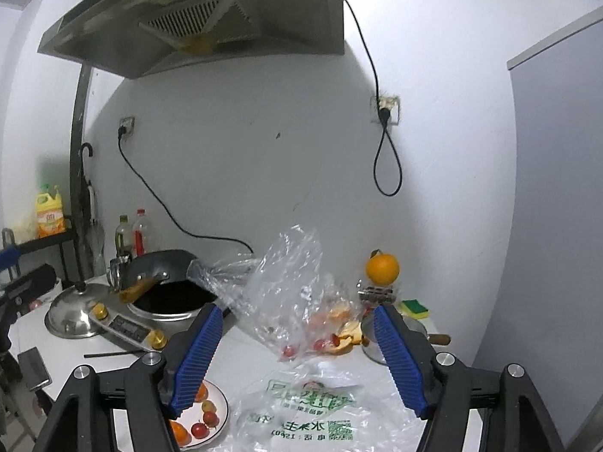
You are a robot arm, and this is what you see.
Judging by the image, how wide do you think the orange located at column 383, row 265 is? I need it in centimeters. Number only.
9.4
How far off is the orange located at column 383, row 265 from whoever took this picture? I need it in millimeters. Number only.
684
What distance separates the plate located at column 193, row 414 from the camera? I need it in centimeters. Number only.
35.6
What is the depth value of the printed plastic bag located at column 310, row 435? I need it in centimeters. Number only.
34.5
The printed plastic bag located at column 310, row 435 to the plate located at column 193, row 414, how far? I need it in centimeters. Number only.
20.4
